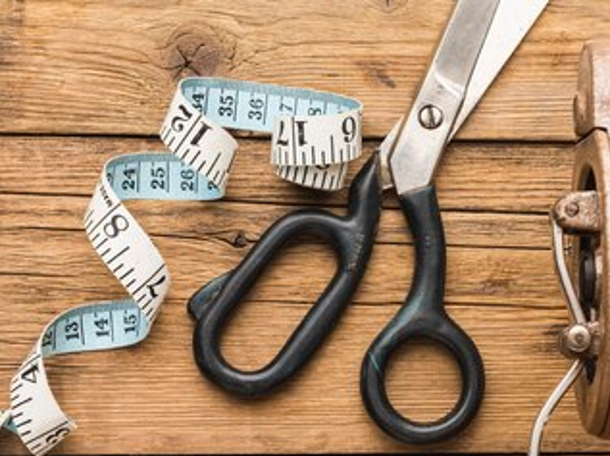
The estimate for the length of the black scissors handle near x=424, y=328 is 4 in.
